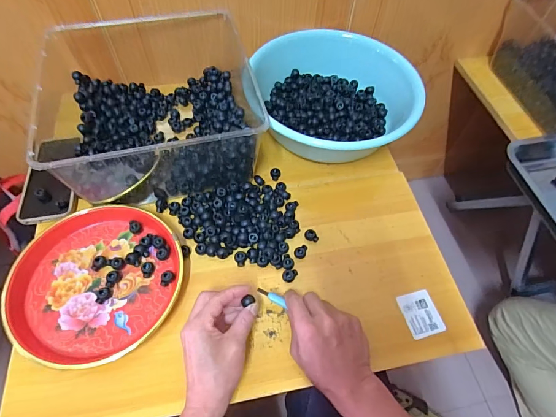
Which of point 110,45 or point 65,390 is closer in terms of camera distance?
point 65,390

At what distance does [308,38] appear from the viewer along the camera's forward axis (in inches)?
23.12

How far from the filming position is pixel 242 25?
1.925 ft

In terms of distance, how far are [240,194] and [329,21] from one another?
359mm

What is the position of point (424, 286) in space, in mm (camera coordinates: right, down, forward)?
(210, 111, 491)

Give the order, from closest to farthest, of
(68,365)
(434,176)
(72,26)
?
(68,365) < (72,26) < (434,176)

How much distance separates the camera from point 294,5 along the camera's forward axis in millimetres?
583

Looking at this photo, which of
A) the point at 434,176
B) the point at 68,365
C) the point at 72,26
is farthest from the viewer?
the point at 434,176

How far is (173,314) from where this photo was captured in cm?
45.9

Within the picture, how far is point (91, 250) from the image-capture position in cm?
49.5

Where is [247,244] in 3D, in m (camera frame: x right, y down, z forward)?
(-0.045, 0.054, 0.505)

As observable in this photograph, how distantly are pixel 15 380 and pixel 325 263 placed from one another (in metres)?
0.41

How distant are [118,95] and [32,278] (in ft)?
1.06

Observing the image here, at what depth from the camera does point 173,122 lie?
2.007ft

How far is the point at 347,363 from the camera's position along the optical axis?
38.7 centimetres

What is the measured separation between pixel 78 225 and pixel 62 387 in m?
0.21

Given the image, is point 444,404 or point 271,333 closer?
point 271,333

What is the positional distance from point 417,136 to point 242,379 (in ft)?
2.52

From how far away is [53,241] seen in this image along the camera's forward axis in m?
0.49

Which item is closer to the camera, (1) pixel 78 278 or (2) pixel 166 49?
(1) pixel 78 278

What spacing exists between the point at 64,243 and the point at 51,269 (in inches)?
1.61

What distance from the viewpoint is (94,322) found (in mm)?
445

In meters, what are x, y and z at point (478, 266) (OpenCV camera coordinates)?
(0.617, 0.179, 1.058)
